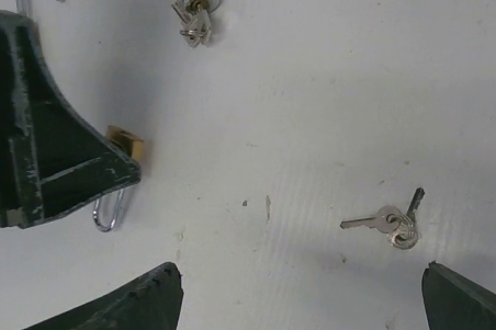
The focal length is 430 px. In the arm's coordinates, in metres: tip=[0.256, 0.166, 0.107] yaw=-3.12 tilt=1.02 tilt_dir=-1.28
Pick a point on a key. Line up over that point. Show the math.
Key: pixel (386, 219)
Going straight down, the gripper lands at: (369, 267)
Offset right in the image: about 0.010 m
Offset up in the image: about 0.026 m
Image right, in the arm's axes = (cos(yaw), sin(yaw)) = (cos(-3.12), sin(-3.12)) = (-1.000, -0.022)
Image up, in the arm's axes = (-sin(yaw), cos(yaw)) = (0.022, -1.000)
Move = offset right * image right + offset up * image up = 0.010 * (-1.000, -0.022) + 0.026 * (0.022, -1.000) = (-0.009, -0.026) m
New position = tip + move = (0.256, 0.166) + (-0.009, -0.026) = (0.247, 0.140) m
Length of the move = sqrt((-0.009)^2 + (-0.026)^2) = 0.028 m
Lined up to begin with (within 0.02 m)? 0.028 >= 0.02, so no
